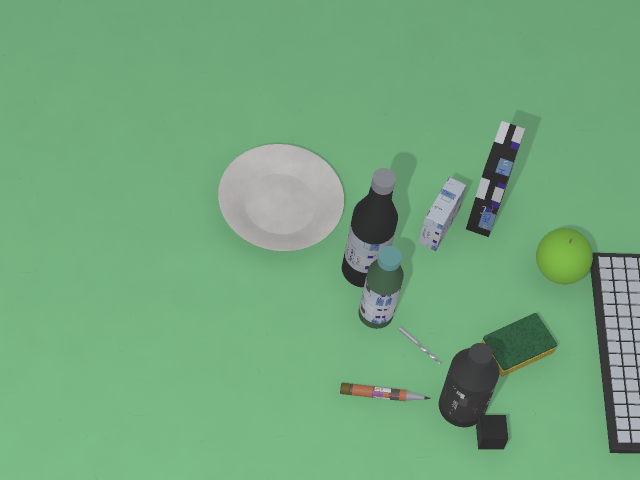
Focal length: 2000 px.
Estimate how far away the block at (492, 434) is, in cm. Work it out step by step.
Actual size ≈ 4.5 cm
Opposite edges: (492, 415), (492, 449)
Size in the image = 449 − 415 = 34 px
Distance from the camera = focal length × actual size ÷ size in the image = 2000 × 4.5 ÷ 34 = 264.7 cm
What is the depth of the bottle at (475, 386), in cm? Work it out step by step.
Actual size ≈ 6.1 cm
Opposite edges: (447, 376), (492, 393)
Size in the image = √((492 − 447)² + (393 − 376)²) = 48 px
Distance from the camera = focal length × actual size ÷ size in the image = 2000 × 6.1 ÷ 48 = 254.2 cm
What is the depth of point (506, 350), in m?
2.678
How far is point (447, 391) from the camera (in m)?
2.595
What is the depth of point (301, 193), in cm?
279.8
